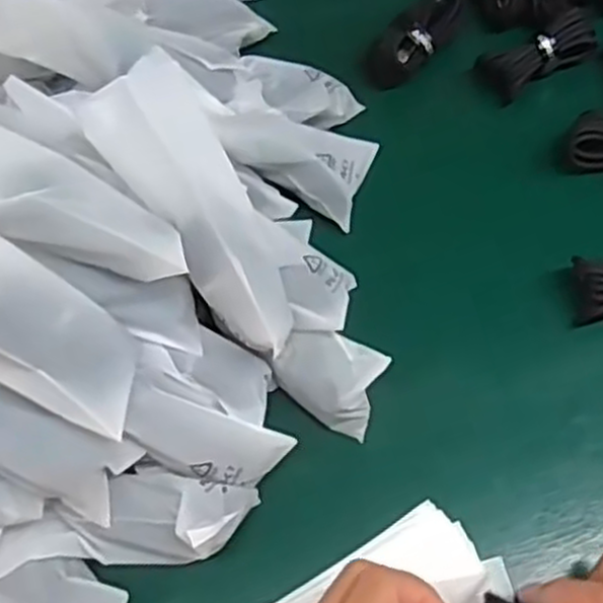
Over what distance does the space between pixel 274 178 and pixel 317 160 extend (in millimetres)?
31

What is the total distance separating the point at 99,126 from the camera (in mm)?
390

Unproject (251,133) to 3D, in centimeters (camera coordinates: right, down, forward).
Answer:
(-2.8, -9.8, 44.7)

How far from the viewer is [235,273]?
1.227 feet

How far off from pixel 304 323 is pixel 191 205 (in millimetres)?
83

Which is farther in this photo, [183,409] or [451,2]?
[451,2]

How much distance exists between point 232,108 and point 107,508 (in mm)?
233

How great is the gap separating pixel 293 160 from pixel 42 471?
0.677ft

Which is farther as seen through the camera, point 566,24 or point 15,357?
point 566,24

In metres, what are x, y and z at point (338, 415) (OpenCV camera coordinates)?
(0.020, 0.057, 0.399)

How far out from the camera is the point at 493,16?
0.507m

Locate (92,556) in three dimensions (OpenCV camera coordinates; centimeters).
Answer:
(-9.7, 12.0, 39.4)

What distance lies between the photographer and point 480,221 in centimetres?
48.3

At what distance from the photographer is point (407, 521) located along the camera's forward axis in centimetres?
38.7

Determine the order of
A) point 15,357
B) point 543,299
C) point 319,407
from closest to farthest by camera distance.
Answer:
point 15,357 < point 319,407 < point 543,299

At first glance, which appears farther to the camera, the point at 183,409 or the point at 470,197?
the point at 470,197

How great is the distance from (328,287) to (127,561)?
0.163 m

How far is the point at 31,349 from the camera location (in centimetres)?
36.1

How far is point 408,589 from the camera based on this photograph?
32.8 cm

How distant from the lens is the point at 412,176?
49.4cm

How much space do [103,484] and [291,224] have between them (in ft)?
0.567

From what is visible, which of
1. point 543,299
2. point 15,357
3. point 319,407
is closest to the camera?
point 15,357

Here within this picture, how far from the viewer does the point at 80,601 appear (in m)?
0.373
